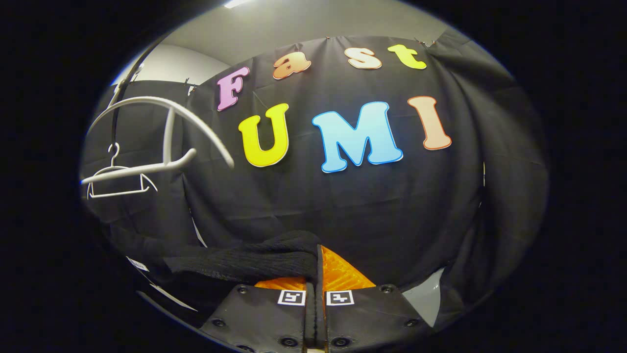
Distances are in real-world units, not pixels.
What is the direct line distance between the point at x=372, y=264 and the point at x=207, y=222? 91.9 centimeters.
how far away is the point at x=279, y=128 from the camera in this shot 66.9 centimeters.
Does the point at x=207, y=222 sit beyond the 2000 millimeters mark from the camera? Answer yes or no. No.
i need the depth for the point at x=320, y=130 63.5 centimeters.
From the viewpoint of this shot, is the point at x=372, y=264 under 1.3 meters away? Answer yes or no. Yes.
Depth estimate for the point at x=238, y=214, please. 69.2 centimeters.
